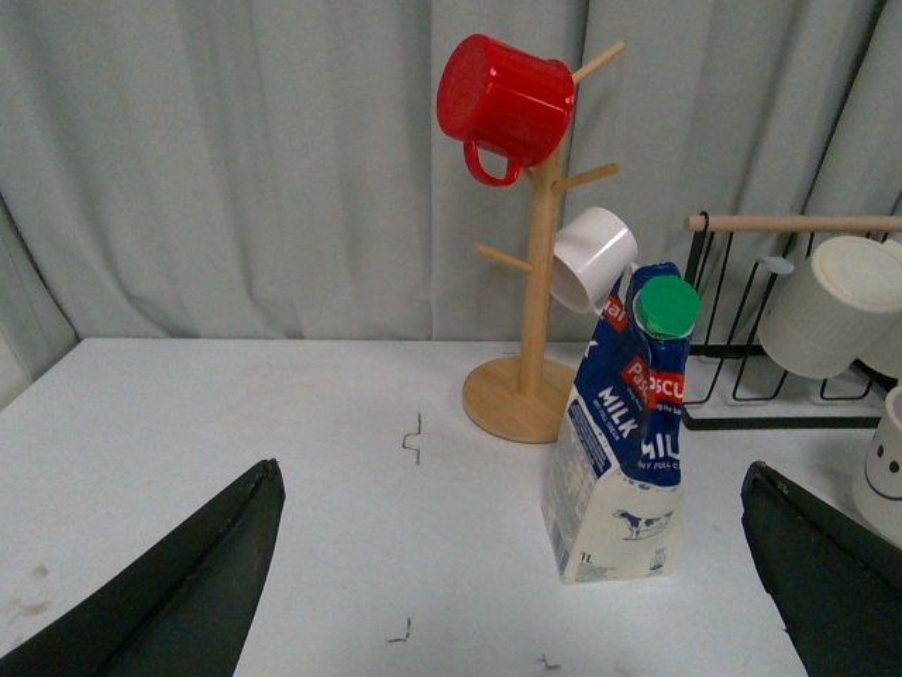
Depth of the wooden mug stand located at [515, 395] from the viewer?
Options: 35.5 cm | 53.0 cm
53.0 cm
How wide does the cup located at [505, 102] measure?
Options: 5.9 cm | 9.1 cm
9.1 cm
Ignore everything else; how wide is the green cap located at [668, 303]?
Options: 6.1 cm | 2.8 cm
2.8 cm
